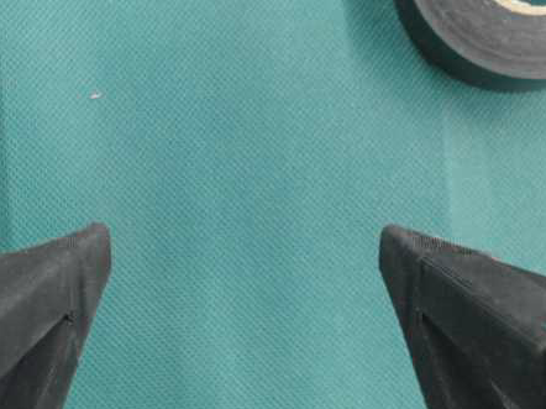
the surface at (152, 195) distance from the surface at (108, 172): 14 millimetres
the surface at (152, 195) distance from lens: 217 millimetres
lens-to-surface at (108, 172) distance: 217 millimetres
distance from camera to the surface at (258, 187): 219 millimetres
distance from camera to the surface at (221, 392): 214 millimetres
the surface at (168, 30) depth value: 221 millimetres
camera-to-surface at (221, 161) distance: 219 millimetres
